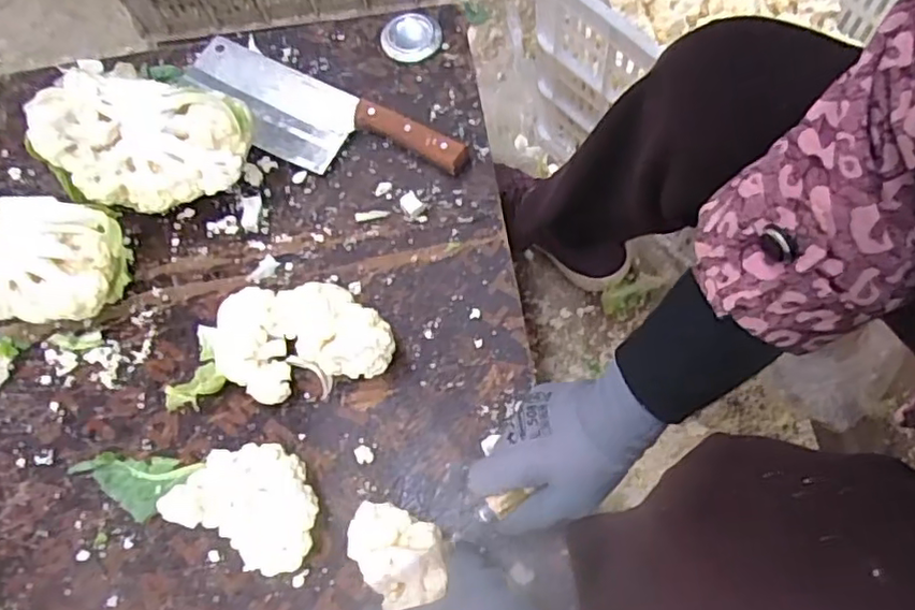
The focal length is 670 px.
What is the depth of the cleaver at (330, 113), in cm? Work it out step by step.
Opposite edges: (193, 60), (456, 176)
True span ~ 28.8 cm
Apparent span = sqrt((456 - 193)**2 + (176 - 60)**2) = 287 px
Depth = focal length * true span / apparent span = 670 * 28.8 / 287 = 67.2 cm
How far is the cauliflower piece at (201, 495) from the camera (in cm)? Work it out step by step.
Opposite edges: (75, 466), (302, 569)
True span ~ 20.0 cm
Apparent span = sqrt((302 - 75)**2 + (569 - 466)**2) = 249 px
Depth = focal length * true span / apparent span = 670 * 20.0 / 249 = 53.8 cm
